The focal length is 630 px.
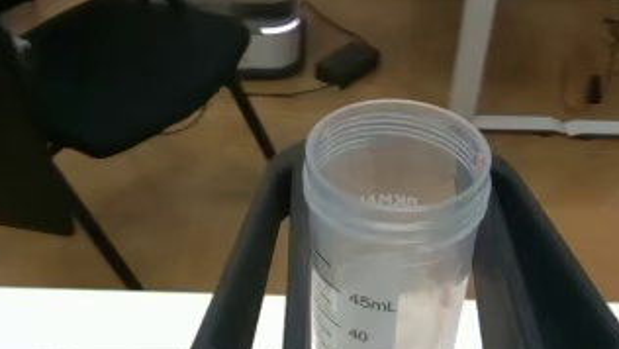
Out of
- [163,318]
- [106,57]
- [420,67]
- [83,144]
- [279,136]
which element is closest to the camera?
[163,318]

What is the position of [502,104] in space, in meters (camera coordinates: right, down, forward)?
(0.577, -0.207, 1.870)

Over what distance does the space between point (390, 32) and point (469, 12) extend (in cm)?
68.3

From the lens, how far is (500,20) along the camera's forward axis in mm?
2286

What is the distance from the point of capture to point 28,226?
3.348 ft

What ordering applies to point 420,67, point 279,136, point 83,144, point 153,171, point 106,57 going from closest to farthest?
point 83,144 → point 106,57 → point 153,171 → point 279,136 → point 420,67

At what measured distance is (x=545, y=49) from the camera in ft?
6.957

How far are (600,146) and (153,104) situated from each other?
123.9cm

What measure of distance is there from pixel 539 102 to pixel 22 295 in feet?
5.659

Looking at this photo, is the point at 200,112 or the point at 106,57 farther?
the point at 200,112

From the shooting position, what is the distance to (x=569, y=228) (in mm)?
1477

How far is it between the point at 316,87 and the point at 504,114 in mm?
567

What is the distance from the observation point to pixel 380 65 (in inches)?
80.42

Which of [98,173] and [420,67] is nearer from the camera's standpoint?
[98,173]

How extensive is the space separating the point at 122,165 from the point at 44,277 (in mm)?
388

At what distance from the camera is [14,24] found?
2258 millimetres

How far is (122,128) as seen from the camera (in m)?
1.058

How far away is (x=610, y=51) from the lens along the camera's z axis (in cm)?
212.0

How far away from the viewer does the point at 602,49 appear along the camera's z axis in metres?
2.132

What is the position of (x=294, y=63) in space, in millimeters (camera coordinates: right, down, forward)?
(-43, -345, 1993)

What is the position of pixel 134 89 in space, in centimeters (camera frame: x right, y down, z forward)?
(-31.0, -15.1, 114.3)

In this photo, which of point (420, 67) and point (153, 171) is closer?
point (153, 171)

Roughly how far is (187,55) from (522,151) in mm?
951
